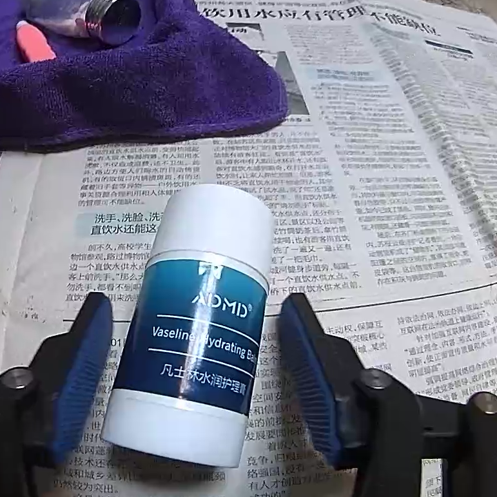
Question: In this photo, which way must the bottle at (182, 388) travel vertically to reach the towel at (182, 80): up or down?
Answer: up

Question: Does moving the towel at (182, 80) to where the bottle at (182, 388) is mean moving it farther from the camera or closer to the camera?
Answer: closer

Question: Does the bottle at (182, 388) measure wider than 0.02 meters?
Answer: yes

